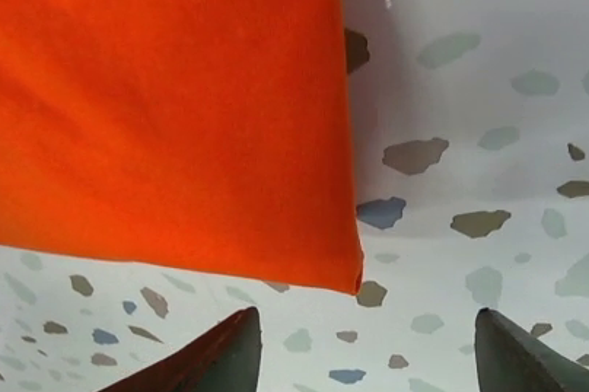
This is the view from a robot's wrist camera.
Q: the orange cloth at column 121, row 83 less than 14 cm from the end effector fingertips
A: Yes.
